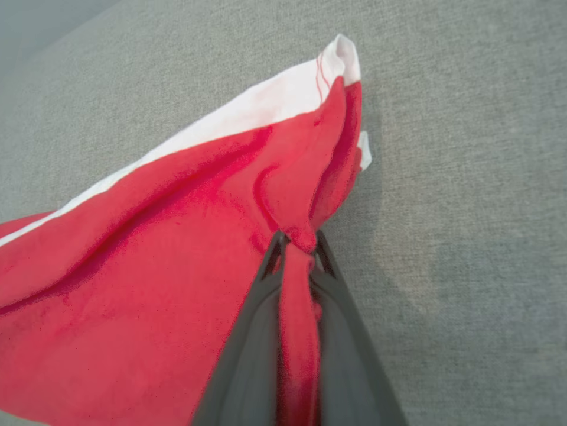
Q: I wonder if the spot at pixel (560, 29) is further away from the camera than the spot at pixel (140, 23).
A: no
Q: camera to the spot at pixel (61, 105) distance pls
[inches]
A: roughly 10.2 in
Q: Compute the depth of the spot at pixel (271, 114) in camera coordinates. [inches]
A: roughly 6.0 in
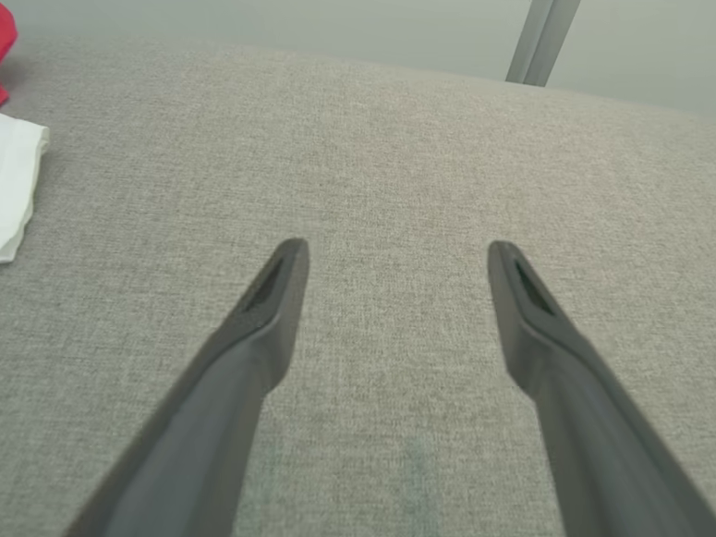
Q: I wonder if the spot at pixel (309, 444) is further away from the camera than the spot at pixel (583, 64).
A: no
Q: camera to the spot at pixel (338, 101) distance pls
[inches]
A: roughly 12.0 in
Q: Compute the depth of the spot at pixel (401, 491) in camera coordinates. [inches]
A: roughly 5.7 in
